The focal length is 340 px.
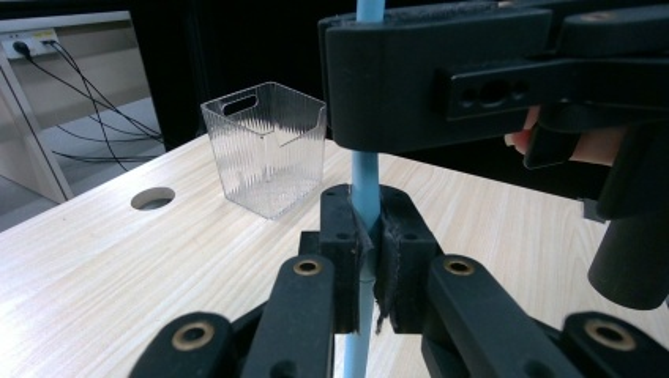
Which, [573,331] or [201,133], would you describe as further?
[201,133]

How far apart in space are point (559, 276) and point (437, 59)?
0.330 m

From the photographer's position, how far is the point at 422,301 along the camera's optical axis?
80 millimetres

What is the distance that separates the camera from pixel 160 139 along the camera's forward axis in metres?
1.694

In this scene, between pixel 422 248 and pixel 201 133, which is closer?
pixel 422 248

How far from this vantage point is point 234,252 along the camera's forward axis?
334 mm

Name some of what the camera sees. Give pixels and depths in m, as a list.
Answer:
- blue handle (365, 174): 0.087 m

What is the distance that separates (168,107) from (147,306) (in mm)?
1260

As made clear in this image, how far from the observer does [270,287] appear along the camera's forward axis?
11.83 inches

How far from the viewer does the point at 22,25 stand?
1129 millimetres

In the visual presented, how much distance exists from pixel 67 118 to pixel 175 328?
1599 millimetres

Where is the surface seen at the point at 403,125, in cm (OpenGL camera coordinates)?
(1.7, 1.6, -8.4)

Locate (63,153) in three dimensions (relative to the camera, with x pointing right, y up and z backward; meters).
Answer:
(-1.342, 0.178, -1.684)

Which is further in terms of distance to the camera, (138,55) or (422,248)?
(138,55)

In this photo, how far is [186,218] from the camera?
37.3cm

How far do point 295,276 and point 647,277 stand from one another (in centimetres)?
14.9

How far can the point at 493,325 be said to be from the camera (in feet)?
0.178

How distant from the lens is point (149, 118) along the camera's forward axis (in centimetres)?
165.9
